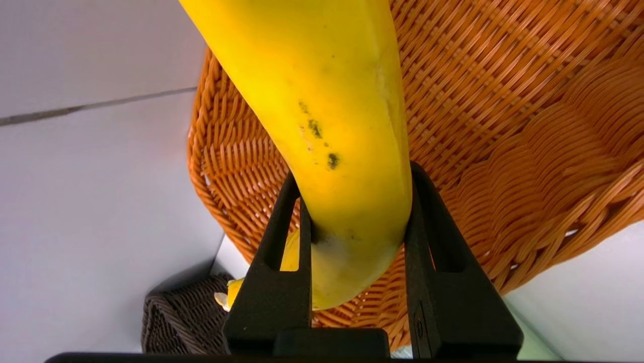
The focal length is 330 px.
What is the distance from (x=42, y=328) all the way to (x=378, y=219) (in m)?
0.378

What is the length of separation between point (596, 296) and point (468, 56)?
0.514ft

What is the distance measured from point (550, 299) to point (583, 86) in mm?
134

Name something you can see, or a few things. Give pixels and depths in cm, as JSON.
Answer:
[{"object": "banana", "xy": [332, 101], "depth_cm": 7.0}]

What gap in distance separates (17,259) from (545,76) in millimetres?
340

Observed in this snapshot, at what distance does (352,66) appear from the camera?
66 mm

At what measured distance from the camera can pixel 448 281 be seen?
7.6 cm

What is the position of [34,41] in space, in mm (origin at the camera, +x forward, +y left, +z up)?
(136, 122, 60)

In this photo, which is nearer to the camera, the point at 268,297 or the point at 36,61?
the point at 268,297

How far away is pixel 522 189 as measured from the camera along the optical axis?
5.42 inches

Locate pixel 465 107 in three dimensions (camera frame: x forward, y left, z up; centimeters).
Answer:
(18.4, -8.0, 4.3)

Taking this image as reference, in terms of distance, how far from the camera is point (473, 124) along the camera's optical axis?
18.5cm

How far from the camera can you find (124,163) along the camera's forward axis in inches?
8.88

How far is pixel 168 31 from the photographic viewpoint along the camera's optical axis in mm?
174

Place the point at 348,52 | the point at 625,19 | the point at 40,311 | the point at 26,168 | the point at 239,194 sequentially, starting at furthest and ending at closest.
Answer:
the point at 40,311, the point at 239,194, the point at 26,168, the point at 625,19, the point at 348,52

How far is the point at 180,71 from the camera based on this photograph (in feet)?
0.654

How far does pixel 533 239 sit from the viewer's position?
0.375 feet

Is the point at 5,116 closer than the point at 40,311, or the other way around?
the point at 5,116
